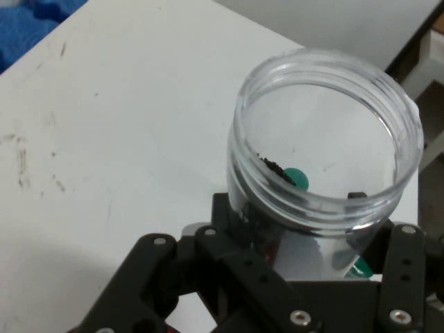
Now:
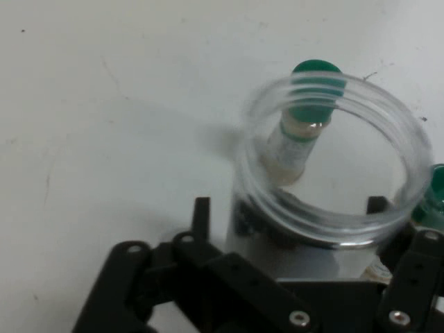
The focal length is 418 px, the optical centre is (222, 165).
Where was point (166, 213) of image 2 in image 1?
hidden
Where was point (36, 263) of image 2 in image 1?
[99, 264]
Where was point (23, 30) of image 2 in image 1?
[96, 94]
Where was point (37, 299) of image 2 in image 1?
[99, 288]
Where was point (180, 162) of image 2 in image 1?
[195, 211]
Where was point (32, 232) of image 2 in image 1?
[98, 244]
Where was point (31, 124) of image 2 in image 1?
[100, 168]
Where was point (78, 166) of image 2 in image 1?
[129, 203]
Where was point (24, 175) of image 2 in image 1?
[94, 204]
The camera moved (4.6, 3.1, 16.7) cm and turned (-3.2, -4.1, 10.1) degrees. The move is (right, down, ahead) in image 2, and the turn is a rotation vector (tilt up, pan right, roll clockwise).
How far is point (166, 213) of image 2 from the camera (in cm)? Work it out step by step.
Match in image 1: hidden, so can't triangulate
Depth ≈ 31.1 cm
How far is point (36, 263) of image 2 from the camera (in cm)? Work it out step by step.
Match in image 1: (99, 264)
Lens distortion: small
Without the rotation = (99, 264) rotated by (3.2, 4.1, -10.1) degrees = (149, 255)
Parallax in x = 149 - 36 = 113 px
Pixels from centre = 149 - 222 = -73 px
Depth = (focal length × move right - pixels from centre × move ahead) / parallax = (418 × 4.6 - (-73) × 16.7) / 113 = (1922.8 - (-1219.1)) / 113 = 3141.9 / 113 = 27.8 cm
